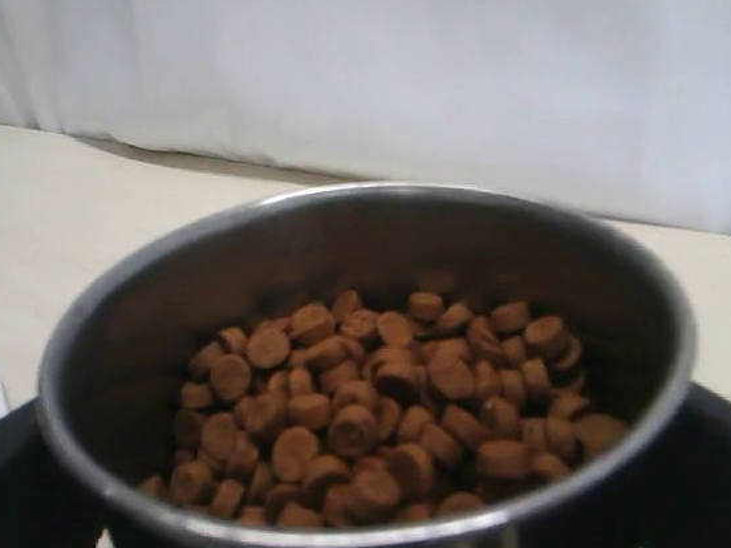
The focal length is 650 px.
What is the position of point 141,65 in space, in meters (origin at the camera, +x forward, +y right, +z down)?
(0.402, -0.139, -0.130)

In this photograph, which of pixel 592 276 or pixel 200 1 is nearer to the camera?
pixel 592 276

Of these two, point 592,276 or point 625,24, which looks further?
point 625,24

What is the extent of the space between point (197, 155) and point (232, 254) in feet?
1.083

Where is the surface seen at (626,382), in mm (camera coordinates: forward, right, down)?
(113, 44, 18)

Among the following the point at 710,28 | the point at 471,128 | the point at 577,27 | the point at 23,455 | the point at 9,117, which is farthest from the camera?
the point at 9,117

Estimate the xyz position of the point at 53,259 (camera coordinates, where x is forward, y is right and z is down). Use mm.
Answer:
(304, -146, -7)

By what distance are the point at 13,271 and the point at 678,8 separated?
0.304m

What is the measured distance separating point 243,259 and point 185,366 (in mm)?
24

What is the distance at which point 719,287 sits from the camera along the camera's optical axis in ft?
0.801

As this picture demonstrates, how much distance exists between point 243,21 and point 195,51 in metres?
0.040

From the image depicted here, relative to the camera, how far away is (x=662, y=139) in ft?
0.942

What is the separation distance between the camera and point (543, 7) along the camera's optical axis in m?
0.286

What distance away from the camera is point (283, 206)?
132mm

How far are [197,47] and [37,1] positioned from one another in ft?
0.552

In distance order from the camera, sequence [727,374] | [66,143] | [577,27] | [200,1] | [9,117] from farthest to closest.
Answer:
[9,117]
[66,143]
[200,1]
[577,27]
[727,374]

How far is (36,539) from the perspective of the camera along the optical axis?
0.292ft

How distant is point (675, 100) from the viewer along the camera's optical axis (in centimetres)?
27.8

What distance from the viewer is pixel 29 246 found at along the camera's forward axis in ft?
1.047

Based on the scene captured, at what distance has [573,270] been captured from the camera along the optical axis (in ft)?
0.392

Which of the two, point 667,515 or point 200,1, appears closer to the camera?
point 667,515

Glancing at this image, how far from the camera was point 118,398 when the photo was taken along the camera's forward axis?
114 mm

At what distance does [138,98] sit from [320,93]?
0.454ft
